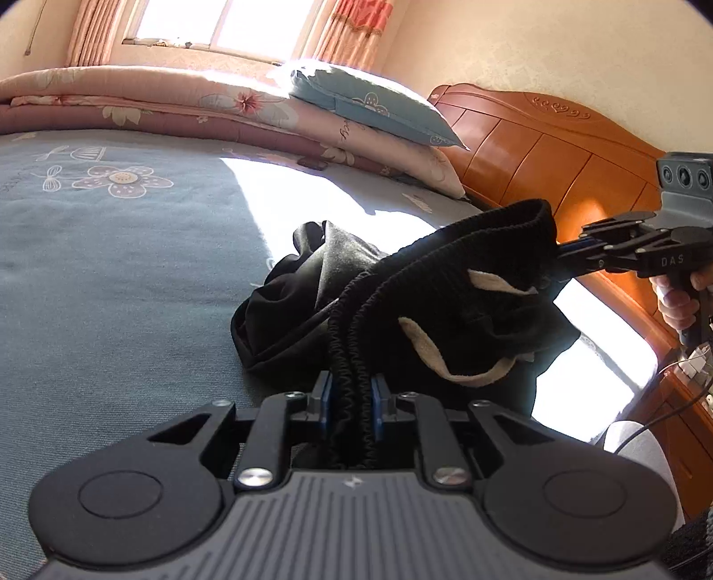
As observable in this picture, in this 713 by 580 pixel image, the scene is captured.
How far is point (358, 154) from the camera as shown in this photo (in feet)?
3.485

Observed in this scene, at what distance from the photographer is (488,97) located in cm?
139.5

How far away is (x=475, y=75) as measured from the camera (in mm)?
1504

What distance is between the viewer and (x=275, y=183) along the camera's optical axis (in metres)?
0.609

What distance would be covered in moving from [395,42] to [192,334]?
284.5cm

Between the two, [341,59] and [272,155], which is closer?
[272,155]

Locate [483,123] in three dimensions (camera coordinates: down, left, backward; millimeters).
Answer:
(-876, -639, -1382)

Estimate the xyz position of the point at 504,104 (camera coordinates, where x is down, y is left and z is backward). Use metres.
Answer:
(-0.974, -0.744, -1.309)

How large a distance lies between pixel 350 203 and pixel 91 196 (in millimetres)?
489

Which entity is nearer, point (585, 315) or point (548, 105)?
point (585, 315)

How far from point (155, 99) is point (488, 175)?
1.317 meters

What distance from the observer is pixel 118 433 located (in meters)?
0.145

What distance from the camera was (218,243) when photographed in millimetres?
351

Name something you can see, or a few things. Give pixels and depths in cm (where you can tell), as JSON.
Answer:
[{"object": "blue-grey bedsheet", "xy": [111, 267], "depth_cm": 24.8}, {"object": "white drawstring", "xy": [427, 352]}]

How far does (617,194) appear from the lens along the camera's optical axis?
0.844 m

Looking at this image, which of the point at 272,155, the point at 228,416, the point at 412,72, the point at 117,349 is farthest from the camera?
the point at 412,72

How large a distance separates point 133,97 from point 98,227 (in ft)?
2.380

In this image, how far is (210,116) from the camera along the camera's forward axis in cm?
80.0
